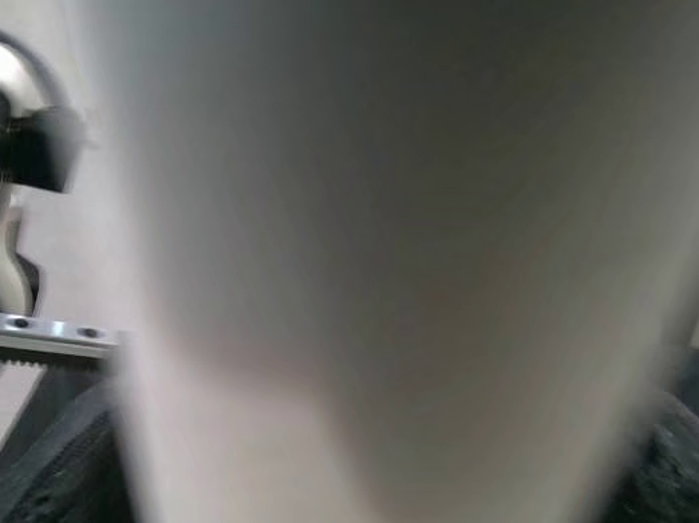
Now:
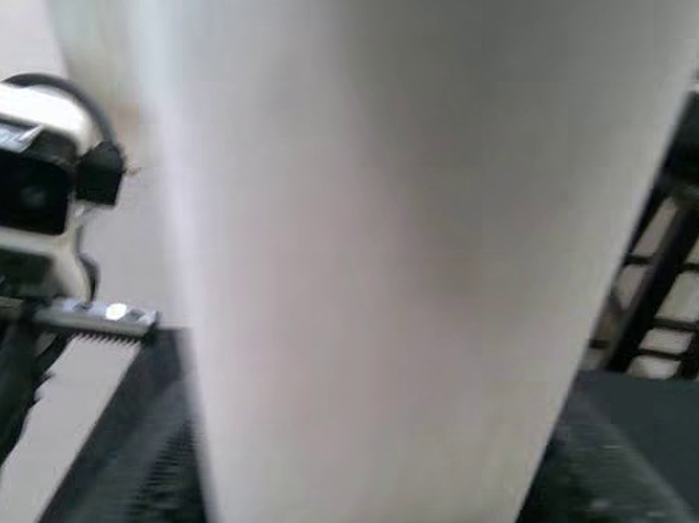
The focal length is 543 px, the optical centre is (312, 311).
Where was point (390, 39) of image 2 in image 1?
out of view
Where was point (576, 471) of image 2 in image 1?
on the gripper
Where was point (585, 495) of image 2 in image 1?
on the gripper
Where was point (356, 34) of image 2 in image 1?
out of view
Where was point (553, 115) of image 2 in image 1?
out of view
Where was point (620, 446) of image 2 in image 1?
on the gripper
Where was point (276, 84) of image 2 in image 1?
out of view
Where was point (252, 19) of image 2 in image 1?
out of view
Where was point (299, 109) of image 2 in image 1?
out of view
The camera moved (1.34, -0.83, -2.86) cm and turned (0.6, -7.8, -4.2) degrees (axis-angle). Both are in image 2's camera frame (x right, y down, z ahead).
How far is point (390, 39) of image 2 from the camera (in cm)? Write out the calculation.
Same point in image 1: out of view, so can't triangulate
Depth ≈ 4.2 cm
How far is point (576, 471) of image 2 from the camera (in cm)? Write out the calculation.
Same point in image 1: it moves with the camera, so can't triangulate
Depth ≈ 6.2 cm
